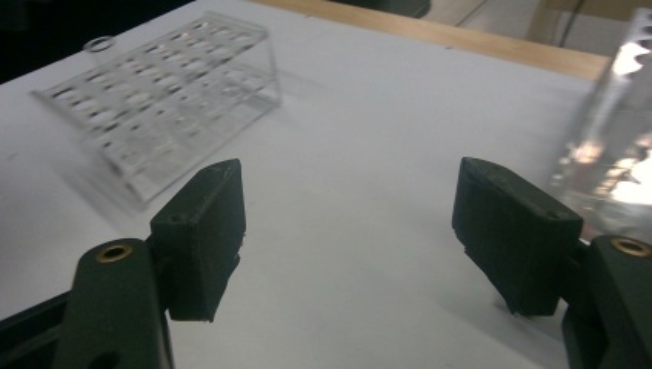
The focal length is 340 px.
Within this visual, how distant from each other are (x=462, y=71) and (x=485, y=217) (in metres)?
0.297

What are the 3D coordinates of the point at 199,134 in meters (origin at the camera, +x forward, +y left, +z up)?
(0.260, 0.099, 0.039)

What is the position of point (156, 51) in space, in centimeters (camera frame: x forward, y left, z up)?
(26.3, 13.4, 10.5)

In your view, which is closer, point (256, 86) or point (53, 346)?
point (53, 346)

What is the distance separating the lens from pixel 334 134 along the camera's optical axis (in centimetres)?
28.5

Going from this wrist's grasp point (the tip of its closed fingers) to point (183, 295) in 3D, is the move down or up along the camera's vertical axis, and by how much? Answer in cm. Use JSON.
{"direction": "down", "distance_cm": 1.7}

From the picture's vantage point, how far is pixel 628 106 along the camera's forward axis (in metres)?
0.173

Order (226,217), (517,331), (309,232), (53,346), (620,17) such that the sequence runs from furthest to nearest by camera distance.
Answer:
1. (620,17)
2. (309,232)
3. (517,331)
4. (226,217)
5. (53,346)

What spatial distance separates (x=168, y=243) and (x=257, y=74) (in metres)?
0.255

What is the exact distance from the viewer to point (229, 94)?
28.6cm

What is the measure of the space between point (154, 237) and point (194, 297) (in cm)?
1.5

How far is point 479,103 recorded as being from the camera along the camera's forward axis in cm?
30.1

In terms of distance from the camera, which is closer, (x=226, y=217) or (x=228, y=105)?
(x=226, y=217)

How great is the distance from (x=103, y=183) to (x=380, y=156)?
22.0 centimetres

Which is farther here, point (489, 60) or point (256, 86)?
point (489, 60)

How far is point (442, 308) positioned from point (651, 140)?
0.418ft

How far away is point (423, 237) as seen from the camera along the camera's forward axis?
0.212 m

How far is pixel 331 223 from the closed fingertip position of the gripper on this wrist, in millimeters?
114

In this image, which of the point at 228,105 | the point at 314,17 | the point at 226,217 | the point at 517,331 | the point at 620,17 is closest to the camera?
the point at 226,217

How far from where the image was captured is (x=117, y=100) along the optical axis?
21.8 cm

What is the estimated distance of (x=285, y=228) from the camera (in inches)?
8.82

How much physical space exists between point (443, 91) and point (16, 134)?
0.407 m

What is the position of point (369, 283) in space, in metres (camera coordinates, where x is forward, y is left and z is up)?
(0.194, -0.026, -0.058)

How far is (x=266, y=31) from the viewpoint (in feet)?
0.872

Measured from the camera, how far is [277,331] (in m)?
0.179

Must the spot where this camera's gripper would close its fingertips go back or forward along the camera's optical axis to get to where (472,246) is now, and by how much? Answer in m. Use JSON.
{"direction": "back", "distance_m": 0.022}

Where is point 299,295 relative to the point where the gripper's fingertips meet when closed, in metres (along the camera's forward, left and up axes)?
(0.079, 0.024, -0.058)
